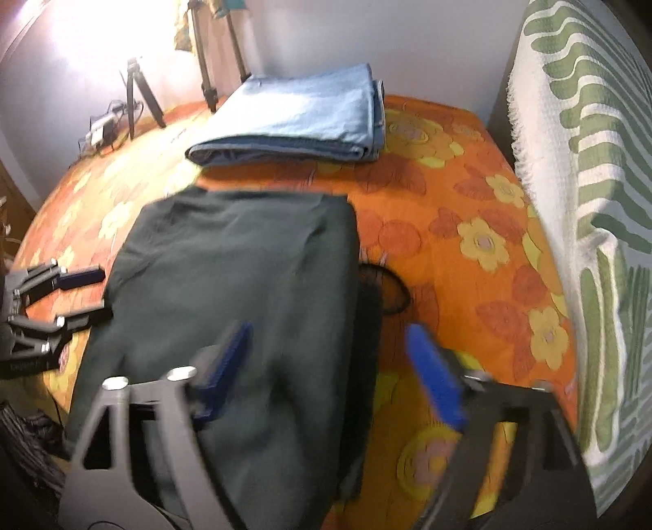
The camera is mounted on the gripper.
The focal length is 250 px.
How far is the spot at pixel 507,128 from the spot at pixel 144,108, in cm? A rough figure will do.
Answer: 83 centimetres
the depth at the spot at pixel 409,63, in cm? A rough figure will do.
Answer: 37 centimetres
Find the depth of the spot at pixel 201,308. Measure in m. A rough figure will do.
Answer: 0.15 metres
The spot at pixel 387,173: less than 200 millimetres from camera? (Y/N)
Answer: N
